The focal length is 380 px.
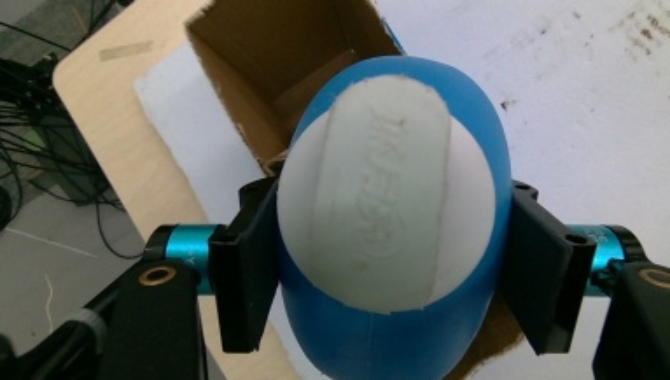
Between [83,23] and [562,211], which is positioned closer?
[562,211]

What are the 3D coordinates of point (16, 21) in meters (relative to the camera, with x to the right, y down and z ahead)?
(-1.014, -0.536, 1.257)

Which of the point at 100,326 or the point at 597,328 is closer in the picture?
the point at 100,326

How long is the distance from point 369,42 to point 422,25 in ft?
0.418

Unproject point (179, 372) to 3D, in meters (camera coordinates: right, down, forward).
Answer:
(-0.021, 0.025, 0.052)

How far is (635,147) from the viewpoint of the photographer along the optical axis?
1.061 feet

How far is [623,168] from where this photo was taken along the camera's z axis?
0.324 meters

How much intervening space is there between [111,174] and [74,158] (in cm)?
87.5

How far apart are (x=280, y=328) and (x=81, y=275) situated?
3.684ft

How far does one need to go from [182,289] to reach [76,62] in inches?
19.90

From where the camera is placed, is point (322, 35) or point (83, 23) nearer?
point (322, 35)

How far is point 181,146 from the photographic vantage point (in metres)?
0.404

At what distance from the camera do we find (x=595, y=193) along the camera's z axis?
0.328 meters

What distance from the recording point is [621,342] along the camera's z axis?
0.206 ft

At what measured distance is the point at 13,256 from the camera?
125.2cm

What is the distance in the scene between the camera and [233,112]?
8.48 inches

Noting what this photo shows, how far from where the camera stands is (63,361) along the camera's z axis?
0.062 meters
